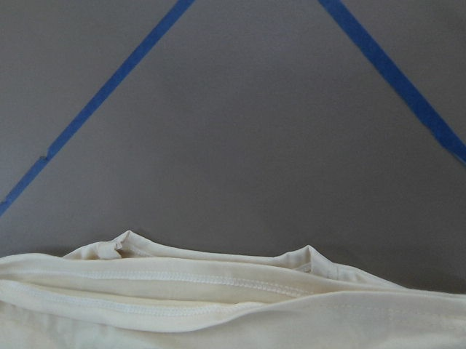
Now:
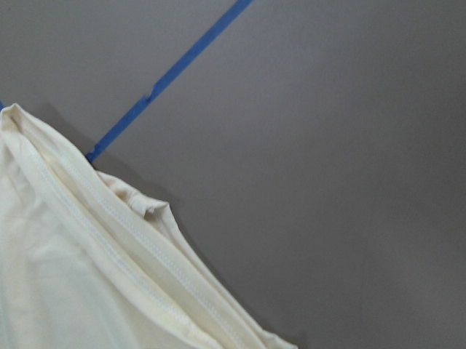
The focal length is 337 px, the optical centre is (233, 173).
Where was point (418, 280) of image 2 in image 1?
out of view
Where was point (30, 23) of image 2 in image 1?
out of view
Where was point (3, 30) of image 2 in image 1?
out of view
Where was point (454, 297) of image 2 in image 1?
out of view
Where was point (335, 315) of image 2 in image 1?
out of view
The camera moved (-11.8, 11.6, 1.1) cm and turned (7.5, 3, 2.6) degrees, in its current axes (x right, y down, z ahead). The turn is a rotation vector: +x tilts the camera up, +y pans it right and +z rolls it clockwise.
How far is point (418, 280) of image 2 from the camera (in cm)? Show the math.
Same point in image 1: out of view, so can't triangulate
Depth by eye ~ 22.5 cm
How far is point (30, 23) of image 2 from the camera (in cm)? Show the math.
Same point in image 1: out of view, so can't triangulate
Depth by eye ~ 33.3 cm
